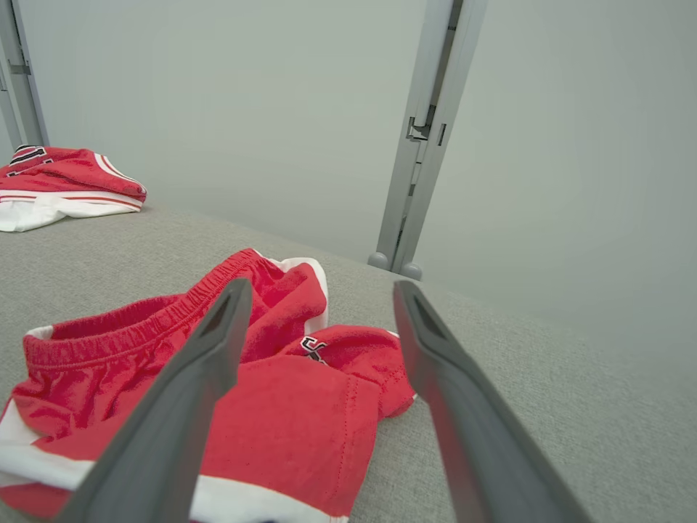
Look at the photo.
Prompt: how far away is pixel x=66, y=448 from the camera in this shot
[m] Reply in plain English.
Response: Pixel x=66, y=448 appears at a camera distance of 0.148 m.

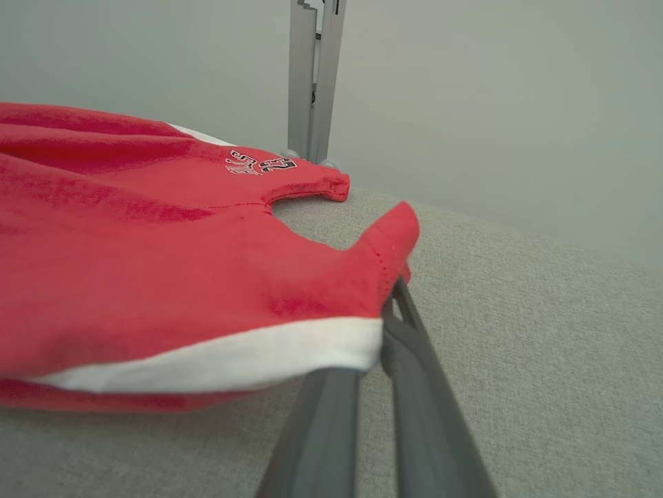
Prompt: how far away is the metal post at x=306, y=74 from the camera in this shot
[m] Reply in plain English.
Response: The metal post at x=306, y=74 appears at a camera distance of 0.553 m.

